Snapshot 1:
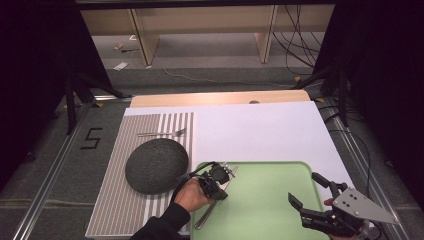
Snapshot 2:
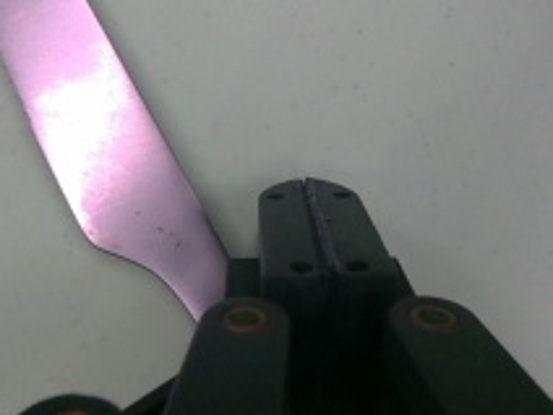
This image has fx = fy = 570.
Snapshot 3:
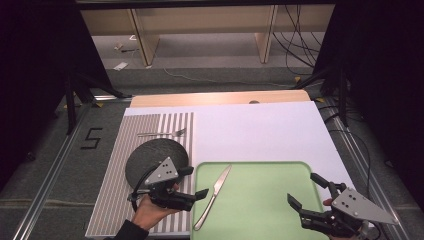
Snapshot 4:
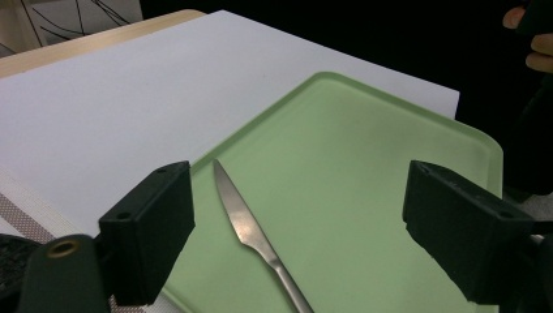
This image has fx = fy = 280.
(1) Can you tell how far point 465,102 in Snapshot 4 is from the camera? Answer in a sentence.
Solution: Seen from the camera, point 465,102 in Snapshot 4 lies at a depth of 0.829 meters.
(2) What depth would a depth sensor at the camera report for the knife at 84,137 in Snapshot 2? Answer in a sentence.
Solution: The scene depth at the knife at 84,137 in Snapshot 2 is 0.109 meters.
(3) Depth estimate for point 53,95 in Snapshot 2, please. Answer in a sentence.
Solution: Seen from the camera, point 53,95 in Snapshot 2 lies at a depth of 0.108 meters.
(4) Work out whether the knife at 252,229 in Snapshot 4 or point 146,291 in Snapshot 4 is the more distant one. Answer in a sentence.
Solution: Of the knife at 252,229 in Snapshot 4 and point 146,291 in Snapshot 4, the camera is farther from the knife at 252,229 in Snapshot 4.
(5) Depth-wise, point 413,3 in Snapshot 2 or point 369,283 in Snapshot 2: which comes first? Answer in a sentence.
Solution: When point 413,3 in Snapshot 2 and point 369,283 in Snapshot 2 are compared by distance to the camera, the closer is point 369,283 in Snapshot 2.
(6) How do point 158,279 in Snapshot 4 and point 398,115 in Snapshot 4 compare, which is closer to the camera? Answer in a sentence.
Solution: Out of point 158,279 in Snapshot 4 and point 398,115 in Snapshot 4, closest to the camera is point 158,279 in Snapshot 4.
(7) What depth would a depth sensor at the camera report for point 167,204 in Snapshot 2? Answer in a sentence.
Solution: Looking through the camera, point 167,204 in Snapshot 2 is about 0.112 meters away.
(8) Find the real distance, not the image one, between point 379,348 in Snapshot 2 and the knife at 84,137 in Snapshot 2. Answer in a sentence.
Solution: A string stretched from point 379,348 in Snapshot 2 to the knife at 84,137 in Snapshot 2 would measure 0.068 meters.
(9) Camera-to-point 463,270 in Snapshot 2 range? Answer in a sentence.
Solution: The camera's distance to point 463,270 in Snapshot 2 comes out to 0.124 meters.
